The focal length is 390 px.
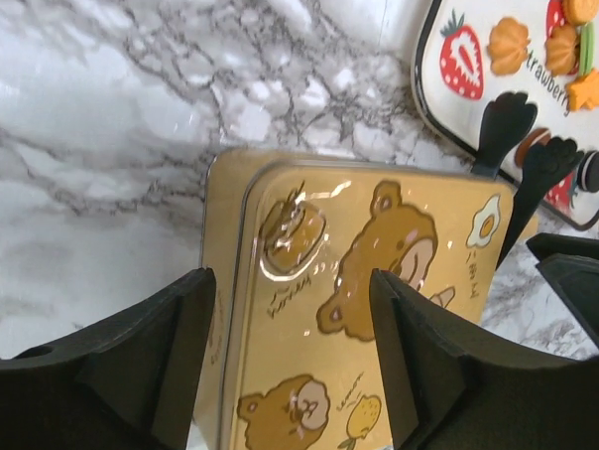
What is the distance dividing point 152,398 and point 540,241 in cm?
25.0

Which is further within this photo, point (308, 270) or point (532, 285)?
point (532, 285)

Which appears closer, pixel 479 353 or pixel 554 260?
pixel 479 353

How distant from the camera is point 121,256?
20.1 centimetres

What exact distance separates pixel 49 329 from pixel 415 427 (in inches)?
7.15

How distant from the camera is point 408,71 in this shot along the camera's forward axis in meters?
0.268

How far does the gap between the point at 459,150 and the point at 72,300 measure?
0.288 metres

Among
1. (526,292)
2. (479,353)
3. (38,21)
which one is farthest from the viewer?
(526,292)

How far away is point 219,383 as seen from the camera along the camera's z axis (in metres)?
0.181

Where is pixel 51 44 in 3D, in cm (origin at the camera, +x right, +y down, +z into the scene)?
(-10.6, -7.7, 16.7)

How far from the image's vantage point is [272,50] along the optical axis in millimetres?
216

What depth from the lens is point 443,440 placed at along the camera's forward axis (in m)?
0.072

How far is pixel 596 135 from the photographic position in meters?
0.418

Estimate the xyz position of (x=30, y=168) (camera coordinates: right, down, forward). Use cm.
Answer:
(-11.9, -2.5, 17.3)

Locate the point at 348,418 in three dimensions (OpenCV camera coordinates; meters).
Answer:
(0.029, 0.114, 0.227)

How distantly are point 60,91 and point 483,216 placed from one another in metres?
0.231

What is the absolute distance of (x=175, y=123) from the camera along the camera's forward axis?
20.0 centimetres

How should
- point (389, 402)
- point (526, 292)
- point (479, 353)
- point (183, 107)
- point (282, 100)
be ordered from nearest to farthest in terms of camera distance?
point (479, 353)
point (389, 402)
point (183, 107)
point (282, 100)
point (526, 292)

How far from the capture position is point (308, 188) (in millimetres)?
167

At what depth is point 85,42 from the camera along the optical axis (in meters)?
0.173

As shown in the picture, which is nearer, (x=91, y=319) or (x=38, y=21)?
(x=38, y=21)

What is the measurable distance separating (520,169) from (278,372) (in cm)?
29.8
